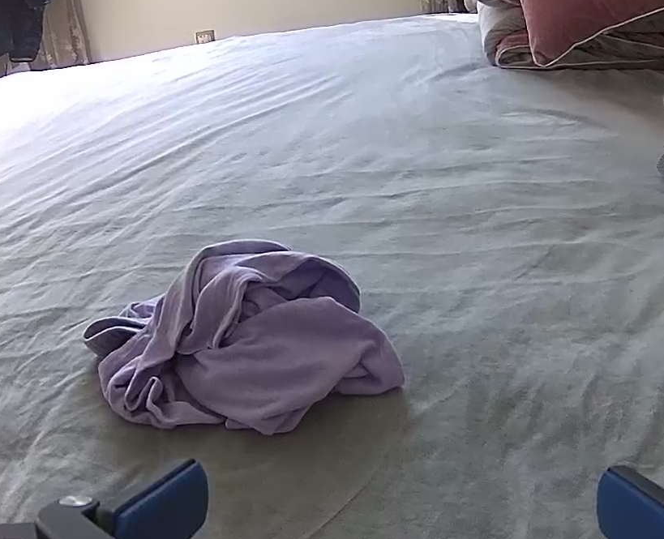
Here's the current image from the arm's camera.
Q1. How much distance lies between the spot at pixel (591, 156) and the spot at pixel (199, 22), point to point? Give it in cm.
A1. 238 cm

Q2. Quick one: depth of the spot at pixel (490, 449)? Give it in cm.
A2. 32 cm

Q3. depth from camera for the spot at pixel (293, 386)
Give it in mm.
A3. 348 mm

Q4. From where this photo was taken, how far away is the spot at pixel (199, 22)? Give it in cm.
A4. 259 cm

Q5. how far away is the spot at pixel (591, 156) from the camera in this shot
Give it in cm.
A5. 63 cm

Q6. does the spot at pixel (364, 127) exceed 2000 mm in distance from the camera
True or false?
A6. false

